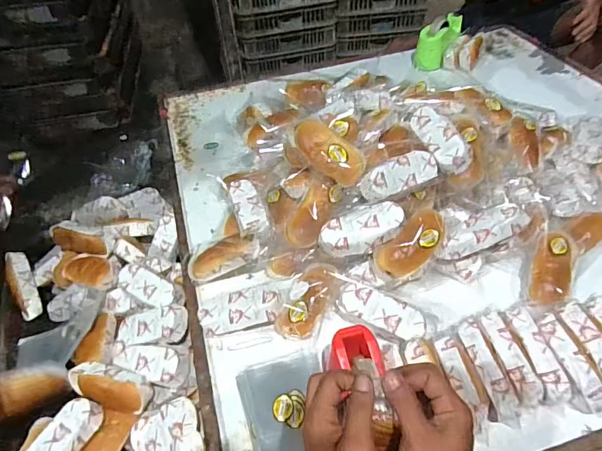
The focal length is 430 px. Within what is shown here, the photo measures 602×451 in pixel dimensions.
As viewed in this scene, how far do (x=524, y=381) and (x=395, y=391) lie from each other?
334 millimetres

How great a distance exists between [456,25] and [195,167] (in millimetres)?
1009

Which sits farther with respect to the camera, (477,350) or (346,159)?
(346,159)

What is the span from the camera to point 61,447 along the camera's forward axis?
64.3 centimetres

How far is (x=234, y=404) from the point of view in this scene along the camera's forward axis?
645 millimetres

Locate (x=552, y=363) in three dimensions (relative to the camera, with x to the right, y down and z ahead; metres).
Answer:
(0.354, 0.194, 0.600)

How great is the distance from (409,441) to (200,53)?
2.646m

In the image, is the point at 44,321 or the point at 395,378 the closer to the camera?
the point at 395,378

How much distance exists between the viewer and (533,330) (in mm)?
637

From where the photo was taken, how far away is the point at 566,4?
1.477m

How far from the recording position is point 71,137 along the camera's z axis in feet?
5.137

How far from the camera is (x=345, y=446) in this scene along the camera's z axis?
1.090 ft

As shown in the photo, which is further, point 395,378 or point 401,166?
point 401,166

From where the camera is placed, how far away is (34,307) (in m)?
0.944

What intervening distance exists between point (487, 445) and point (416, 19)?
1875 mm

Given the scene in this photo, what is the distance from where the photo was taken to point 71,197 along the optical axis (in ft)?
4.986

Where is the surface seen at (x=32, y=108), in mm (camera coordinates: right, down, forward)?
(-940, -409, 1496)

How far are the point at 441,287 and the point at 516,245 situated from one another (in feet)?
0.563

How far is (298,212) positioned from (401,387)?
433 mm

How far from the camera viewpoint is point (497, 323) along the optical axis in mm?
651

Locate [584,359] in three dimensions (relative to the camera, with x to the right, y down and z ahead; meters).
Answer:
(0.402, 0.190, 0.606)

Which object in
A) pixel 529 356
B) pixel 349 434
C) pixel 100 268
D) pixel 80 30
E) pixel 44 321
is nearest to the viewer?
pixel 349 434

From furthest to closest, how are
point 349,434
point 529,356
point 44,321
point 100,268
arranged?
1. point 44,321
2. point 100,268
3. point 529,356
4. point 349,434
